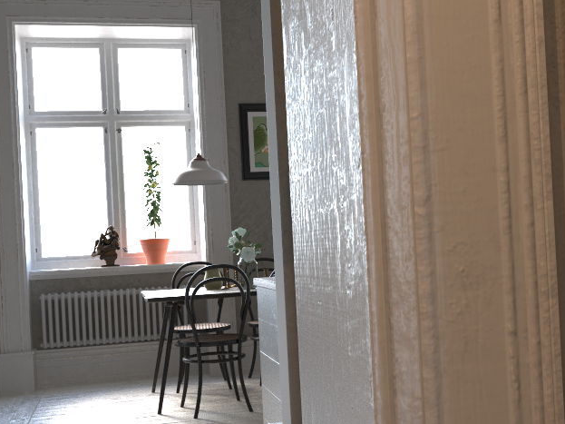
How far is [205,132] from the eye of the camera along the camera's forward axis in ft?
21.0

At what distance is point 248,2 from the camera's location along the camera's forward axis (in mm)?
6554

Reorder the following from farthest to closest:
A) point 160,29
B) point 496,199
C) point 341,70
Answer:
1. point 160,29
2. point 341,70
3. point 496,199

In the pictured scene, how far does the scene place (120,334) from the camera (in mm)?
6428

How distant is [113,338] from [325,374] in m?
5.52

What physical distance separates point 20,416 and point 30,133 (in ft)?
7.83

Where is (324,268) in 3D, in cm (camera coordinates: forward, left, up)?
(105, -5, -7)

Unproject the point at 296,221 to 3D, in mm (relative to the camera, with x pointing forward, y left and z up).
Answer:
(1202, -21, -14)

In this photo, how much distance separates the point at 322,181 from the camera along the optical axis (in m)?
1.04

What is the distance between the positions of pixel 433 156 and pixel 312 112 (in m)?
0.26

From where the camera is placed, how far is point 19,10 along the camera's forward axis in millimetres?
6164

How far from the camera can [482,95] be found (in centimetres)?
88

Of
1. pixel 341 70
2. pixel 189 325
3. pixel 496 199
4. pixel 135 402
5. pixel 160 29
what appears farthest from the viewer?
pixel 160 29

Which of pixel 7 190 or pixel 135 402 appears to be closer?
pixel 135 402

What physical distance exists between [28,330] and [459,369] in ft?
18.6

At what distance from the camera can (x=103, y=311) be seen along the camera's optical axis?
631cm

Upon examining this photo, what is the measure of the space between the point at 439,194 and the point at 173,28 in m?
5.87

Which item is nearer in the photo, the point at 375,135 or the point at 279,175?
the point at 375,135

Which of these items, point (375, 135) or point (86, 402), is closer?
point (375, 135)

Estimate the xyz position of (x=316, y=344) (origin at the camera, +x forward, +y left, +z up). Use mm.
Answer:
(1106, -48, -183)

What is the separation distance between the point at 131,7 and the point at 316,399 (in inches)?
223

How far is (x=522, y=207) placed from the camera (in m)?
0.88

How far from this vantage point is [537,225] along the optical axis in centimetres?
88
